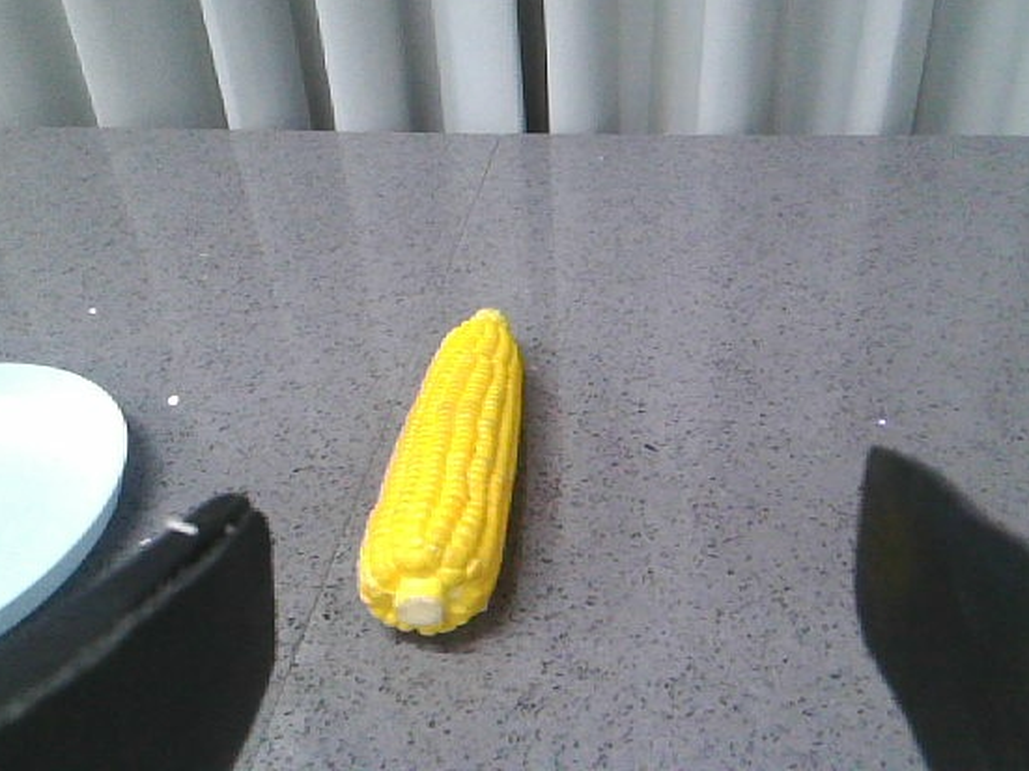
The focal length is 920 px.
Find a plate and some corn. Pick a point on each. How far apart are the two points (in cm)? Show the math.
Plate: at (42, 430), depth ≈ 42.3 cm
Corn: at (432, 547), depth ≈ 30.5 cm
Gap in the image plane ≈ 19.4 cm
Depth gap = 42.3 − 30.5 = 11.8 cm
Distance = √(gap in the image plane² + depth gap²) = √(19.4² + 11.8²) = 22.7 cm
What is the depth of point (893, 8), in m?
0.644
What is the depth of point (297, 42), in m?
0.738
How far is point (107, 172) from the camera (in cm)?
67.1
